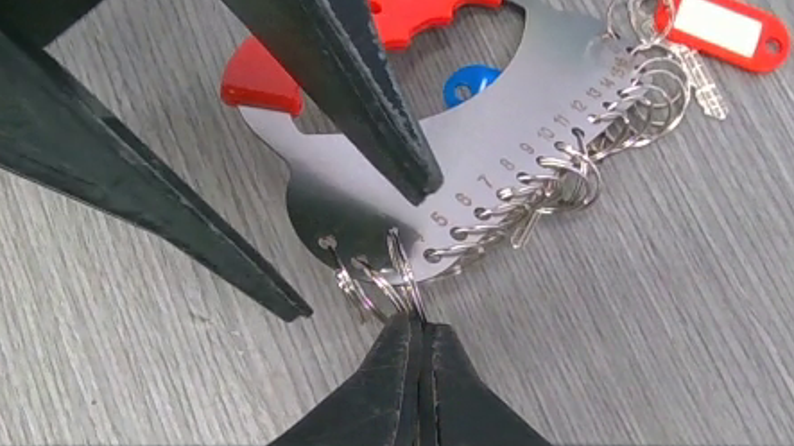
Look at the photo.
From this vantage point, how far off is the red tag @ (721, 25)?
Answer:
24.4 cm.
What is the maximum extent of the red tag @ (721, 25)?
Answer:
4.3 cm.
